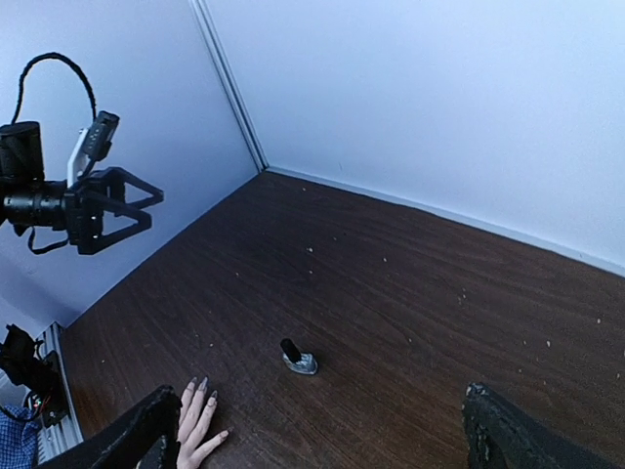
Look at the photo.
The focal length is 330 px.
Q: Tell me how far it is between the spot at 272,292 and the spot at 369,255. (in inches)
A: 6.7 in.
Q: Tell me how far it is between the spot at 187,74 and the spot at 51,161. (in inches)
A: 15.4 in.
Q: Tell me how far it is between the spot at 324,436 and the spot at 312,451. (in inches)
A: 0.9 in.
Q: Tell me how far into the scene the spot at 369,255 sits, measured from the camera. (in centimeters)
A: 53.9 cm.
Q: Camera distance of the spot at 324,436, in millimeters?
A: 330 mm.
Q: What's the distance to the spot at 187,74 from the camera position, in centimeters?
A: 72.8 cm.
